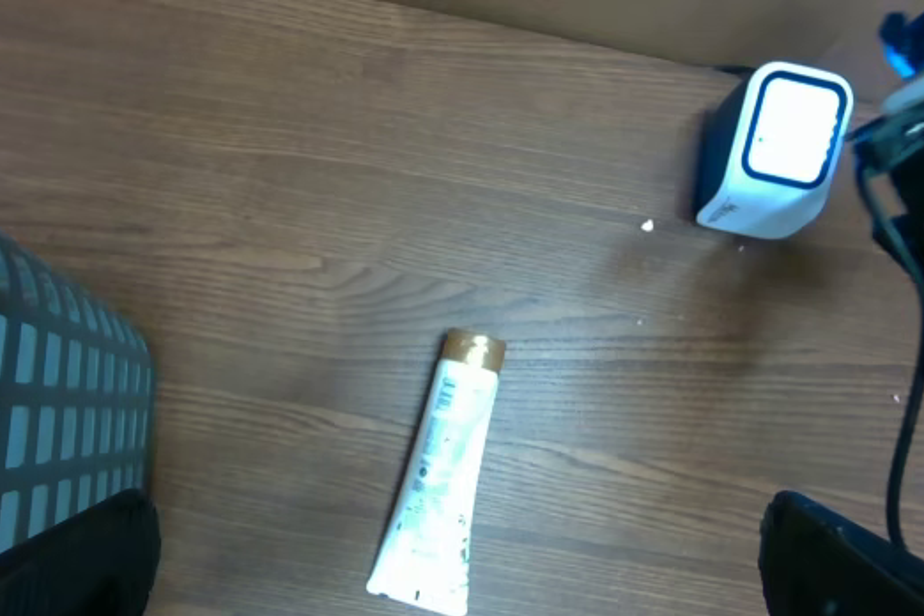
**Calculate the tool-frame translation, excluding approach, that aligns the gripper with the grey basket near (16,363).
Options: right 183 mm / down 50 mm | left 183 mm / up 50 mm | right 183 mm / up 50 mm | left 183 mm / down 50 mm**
left 183 mm / down 50 mm

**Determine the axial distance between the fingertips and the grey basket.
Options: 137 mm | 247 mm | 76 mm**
137 mm

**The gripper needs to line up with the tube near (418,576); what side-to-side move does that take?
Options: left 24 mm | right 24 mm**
left 24 mm

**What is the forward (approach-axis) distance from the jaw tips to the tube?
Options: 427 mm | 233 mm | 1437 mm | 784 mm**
233 mm

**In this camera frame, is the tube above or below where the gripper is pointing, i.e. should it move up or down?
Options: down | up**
down

